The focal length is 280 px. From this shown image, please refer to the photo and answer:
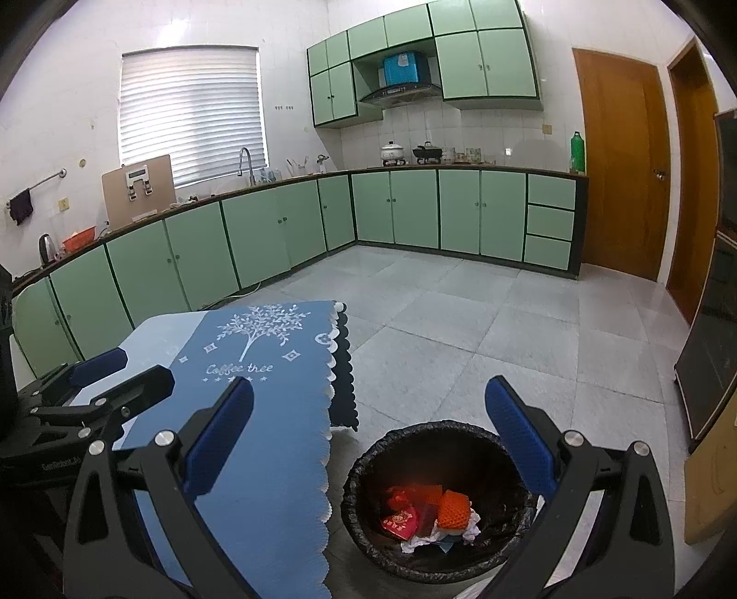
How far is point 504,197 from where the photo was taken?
5.849ft

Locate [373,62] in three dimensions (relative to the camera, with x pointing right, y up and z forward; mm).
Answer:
(35, 2404, 2085)

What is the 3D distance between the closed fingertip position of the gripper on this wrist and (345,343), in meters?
0.58

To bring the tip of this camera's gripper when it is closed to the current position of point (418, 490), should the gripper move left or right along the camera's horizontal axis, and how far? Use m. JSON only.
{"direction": "right", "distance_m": 0.107}

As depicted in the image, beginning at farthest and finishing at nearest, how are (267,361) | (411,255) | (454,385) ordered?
1. (411,255)
2. (454,385)
3. (267,361)

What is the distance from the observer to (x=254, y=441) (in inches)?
11.72

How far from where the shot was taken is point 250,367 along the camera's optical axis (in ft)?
1.41

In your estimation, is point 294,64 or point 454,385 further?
point 294,64

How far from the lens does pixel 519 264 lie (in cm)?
192.8

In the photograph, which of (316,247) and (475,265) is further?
(316,247)

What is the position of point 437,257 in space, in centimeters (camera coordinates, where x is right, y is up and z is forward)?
(55.7, 36.4, 228.3)

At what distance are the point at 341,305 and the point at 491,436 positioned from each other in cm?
43.3

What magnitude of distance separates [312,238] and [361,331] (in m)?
1.26

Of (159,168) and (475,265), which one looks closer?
(159,168)

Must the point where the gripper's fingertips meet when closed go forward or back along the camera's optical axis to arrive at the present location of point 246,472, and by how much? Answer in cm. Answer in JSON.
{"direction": "forward", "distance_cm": 12.6}

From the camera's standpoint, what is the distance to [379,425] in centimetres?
88.8

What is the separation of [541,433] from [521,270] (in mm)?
2135

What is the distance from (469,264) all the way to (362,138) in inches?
75.49

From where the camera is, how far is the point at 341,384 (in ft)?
2.46

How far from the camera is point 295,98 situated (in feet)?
7.65

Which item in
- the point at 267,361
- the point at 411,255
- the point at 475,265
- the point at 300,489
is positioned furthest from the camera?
the point at 411,255

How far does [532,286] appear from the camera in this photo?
5.409 ft

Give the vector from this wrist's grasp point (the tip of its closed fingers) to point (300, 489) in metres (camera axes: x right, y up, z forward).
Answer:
(-0.075, -0.161, 0.114)

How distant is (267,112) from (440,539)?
3.15 meters

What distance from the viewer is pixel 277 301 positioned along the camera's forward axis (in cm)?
184.4

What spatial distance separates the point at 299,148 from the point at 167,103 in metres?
1.48

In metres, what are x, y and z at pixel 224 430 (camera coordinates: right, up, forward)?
(-0.052, -0.046, 0.083)
